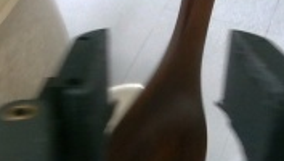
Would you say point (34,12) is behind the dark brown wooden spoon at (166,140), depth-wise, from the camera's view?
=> yes
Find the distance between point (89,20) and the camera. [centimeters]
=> Around 32.6 centimeters.
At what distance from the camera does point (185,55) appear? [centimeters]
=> Close to 12.4 centimeters.
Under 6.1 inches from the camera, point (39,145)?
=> yes
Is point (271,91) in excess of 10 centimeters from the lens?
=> no
